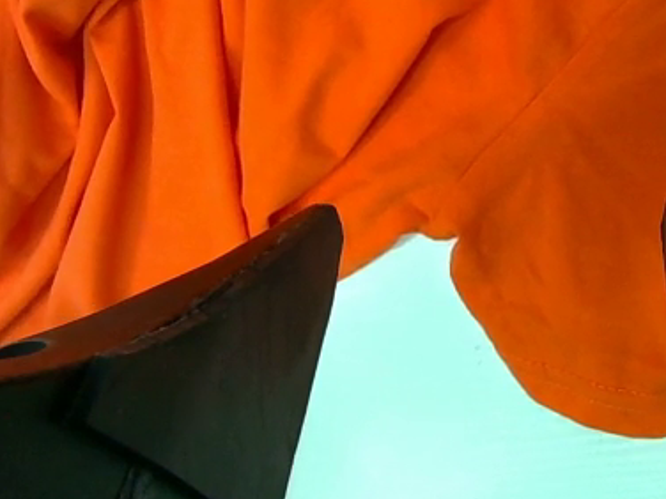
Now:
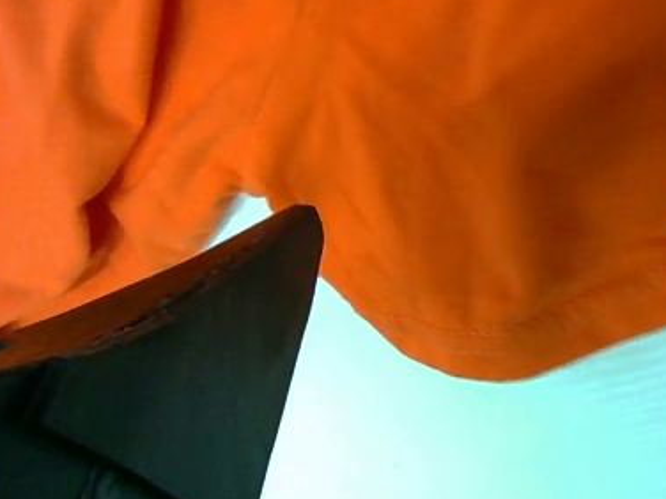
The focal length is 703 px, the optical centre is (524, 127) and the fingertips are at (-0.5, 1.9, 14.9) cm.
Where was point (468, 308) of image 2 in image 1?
[623, 368]
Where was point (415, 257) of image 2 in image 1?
[585, 318]
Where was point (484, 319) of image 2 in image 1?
[635, 380]
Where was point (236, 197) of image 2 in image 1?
[408, 235]
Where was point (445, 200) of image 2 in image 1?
[622, 273]
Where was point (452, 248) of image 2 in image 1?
[620, 314]
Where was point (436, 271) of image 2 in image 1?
[601, 332]
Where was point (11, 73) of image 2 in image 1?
[258, 95]
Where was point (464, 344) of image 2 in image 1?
[612, 399]
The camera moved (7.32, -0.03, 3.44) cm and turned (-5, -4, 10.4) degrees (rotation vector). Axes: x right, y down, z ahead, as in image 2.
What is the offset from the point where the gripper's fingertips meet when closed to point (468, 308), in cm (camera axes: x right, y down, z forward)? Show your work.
In image 1: (623, 368)
Lens distortion: small
Corrected for the turn = (623, 368) rotated by (5, 4, -10.4) degrees = (707, 279)
Parallax in x = 707 - 468 = 239 px
Pixels from centre = 707 - 524 = 183 px
Depth = (focal length * move right - pixels from centre * move ahead) / parallax = (703 * 7.32 - 183 * 3.44) / 239 = (5145.96 - 629.52) / 239 = 4516.44 / 239 = 18.9 cm
Right of the camera = (x - centre x) * depth / focal length = (468 - 524) * 18.9 / 703 = -1.5 cm
Down from the camera = (y - centre y) * depth / focal length = (308 - 127) * 18.9 / 703 = 4.9 cm
From the fingertips = (right, down, depth) - fingertips = (-1.5, 4.9, 18.9) - (-0.5, 1.9, 14.9) = (-1.0, 3.0, 4.0) cm
Between the fingers? no
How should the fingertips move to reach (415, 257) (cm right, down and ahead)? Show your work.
In image 1: (585, 318)
Lens distortion: small
Corrected for the turn = (585, 318) rotated by (5, 4, -10.4) degrees = (661, 237)
Parallax in x = 661 - 415 = 246 px
Pixels from centre = 661 - 524 = 137 px
Depth = (focal length * move right - pixels from centre * move ahead) / parallax = (703 * 7.32 - 137 * 3.44) / 246 = (5145.96 - 471.28) / 246 = 4674.68 / 246 = 19.0 cm
Right of the camera = (x - centre x) * depth / focal length = (415 - 524) * 19.0 / 703 = -2.9 cm
Down from the camera = (y - centre y) * depth / focal length = (257 - 127) * 19.0 / 703 = 3.5 cm
From the fingertips = (right, down, depth) - fingertips = (-2.9, 3.5, 19.0) - (-0.5, 1.9, 14.9) = (-2.4, 1.6, 4.1) cm
Between the fingers? no
